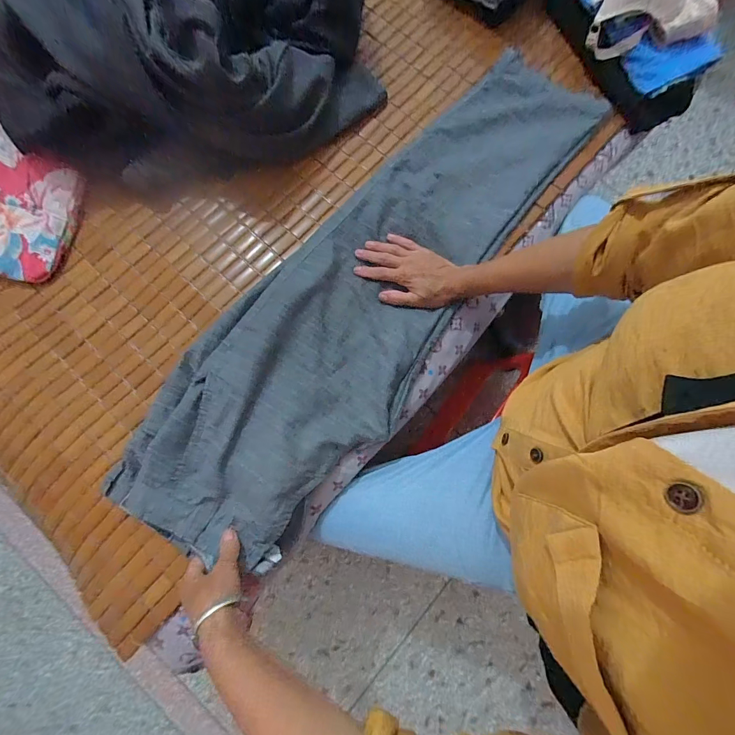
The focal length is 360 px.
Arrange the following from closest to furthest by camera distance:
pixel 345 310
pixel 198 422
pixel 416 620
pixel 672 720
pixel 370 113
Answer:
pixel 672 720
pixel 198 422
pixel 345 310
pixel 370 113
pixel 416 620

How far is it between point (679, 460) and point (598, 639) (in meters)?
0.097

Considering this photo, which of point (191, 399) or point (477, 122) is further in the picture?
point (477, 122)

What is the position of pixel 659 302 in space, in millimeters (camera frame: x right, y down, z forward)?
(189, -42, 233)

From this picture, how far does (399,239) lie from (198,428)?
39.2cm

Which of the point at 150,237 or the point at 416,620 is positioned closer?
the point at 150,237

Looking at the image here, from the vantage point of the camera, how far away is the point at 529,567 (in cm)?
23.3

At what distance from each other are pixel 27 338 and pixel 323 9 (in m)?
0.656

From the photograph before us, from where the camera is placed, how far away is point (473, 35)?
0.636 metres

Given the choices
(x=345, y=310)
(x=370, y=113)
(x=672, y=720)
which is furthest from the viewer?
(x=370, y=113)

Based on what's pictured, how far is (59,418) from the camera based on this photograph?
0.501 meters

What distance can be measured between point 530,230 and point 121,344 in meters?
0.648

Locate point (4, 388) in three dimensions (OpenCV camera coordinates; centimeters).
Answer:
(-52.1, 3.0, 51.4)

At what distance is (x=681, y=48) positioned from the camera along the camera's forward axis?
573 mm

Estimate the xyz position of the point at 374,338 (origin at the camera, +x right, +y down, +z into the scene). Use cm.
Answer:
(1.0, -4.2, 51.3)

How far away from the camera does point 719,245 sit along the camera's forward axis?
249 millimetres

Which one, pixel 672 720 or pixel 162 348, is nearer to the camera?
pixel 672 720

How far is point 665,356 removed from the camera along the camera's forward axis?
209 mm

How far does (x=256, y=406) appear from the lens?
1.493 ft

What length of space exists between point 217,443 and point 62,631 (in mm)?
881

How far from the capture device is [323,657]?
847 millimetres

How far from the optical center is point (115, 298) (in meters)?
0.542

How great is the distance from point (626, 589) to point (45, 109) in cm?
80.7
